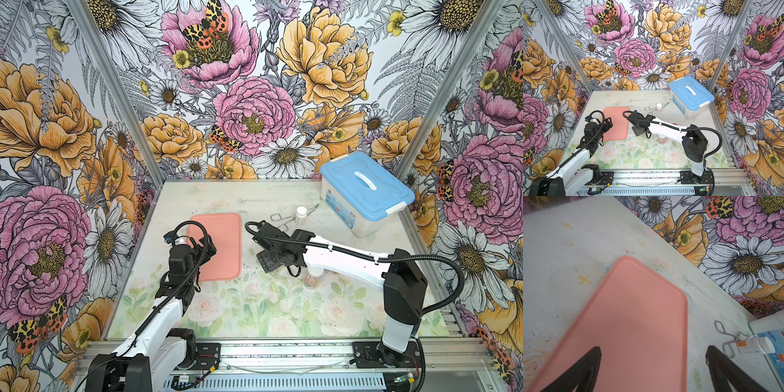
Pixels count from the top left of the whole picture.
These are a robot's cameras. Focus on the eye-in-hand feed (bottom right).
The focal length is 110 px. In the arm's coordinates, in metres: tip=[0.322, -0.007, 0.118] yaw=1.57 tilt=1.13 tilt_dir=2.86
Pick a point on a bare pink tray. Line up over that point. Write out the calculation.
Bare pink tray: at (637, 306)
Spot straight below the gripper: (618, 360)
Error right in the image ≈ 0.024 m
Error up in the image ≈ 0.099 m
Image right, in the arm's axes = (cos(yaw), sin(yaw)) = (cos(1.57), sin(1.57)) = (0.001, 1.000)
Image up, in the arm's axes = (-sin(yaw), cos(yaw)) = (-1.000, 0.001)
Move = error right · image right + error up · image up = 0.024 · (0.001, 1.000) + 0.099 · (-1.000, 0.001) = (-0.099, 0.024) m
Target = tip + move = (0.322, -0.007) + (-0.099, 0.024) = (0.223, 0.017) m
Length of the move = √((-0.099)² + 0.024²) = 0.102 m
Lined up to begin with (within 0.02 m)? 0.102 ≥ 0.02, so no
